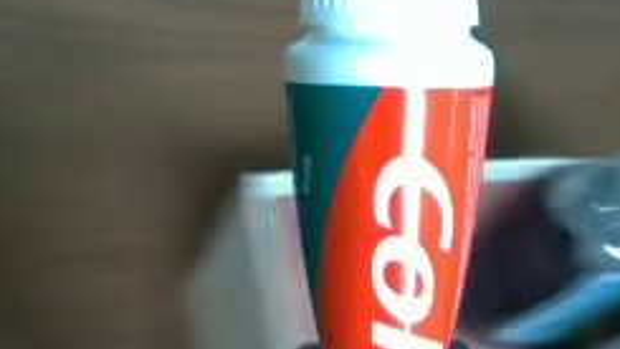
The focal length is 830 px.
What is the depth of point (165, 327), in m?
0.303
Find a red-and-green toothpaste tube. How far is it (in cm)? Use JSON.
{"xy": [388, 69], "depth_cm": 7.3}
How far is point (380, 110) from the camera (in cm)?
7.4
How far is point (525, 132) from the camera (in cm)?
43.1
